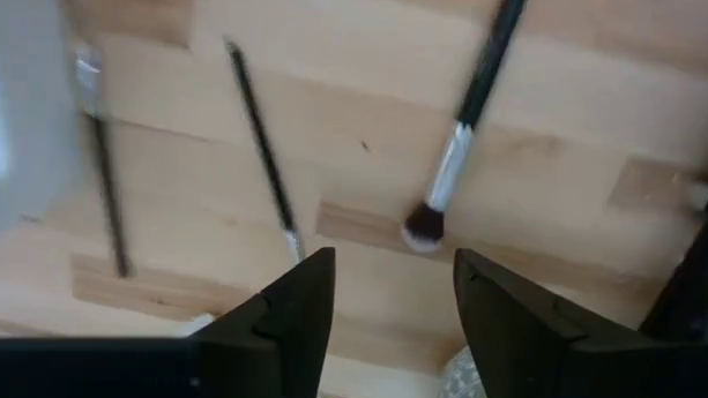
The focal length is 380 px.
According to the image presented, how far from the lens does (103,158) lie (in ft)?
0.718

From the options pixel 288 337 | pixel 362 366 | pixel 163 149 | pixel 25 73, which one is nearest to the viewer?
pixel 288 337

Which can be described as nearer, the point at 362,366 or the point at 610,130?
the point at 610,130

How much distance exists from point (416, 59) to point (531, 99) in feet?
0.208

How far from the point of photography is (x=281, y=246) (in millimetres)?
234

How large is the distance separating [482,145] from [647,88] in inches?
3.34

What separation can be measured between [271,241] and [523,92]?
16.6cm

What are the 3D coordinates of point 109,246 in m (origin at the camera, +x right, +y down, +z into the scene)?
(-0.158, 0.031, 0.243)

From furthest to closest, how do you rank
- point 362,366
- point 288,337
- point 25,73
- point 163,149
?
point 362,366
point 163,149
point 25,73
point 288,337

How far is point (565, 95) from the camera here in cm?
18.9

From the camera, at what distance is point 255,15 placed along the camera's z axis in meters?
0.186

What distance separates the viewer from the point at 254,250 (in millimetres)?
237

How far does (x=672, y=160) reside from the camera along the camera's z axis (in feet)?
0.649

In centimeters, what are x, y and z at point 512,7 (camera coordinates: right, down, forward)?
(7.4, -9.0, 17.4)

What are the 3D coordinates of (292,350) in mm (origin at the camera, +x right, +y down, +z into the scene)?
(-11, 26, 65)

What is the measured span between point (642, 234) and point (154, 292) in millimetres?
310

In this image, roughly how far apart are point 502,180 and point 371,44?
0.337 feet

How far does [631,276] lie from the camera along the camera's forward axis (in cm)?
22.5

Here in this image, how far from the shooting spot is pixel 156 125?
0.210 meters

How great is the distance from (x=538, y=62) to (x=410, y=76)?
0.064 m

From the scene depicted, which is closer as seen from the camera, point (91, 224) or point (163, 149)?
point (163, 149)

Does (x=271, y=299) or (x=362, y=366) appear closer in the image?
(x=271, y=299)

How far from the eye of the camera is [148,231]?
236 millimetres
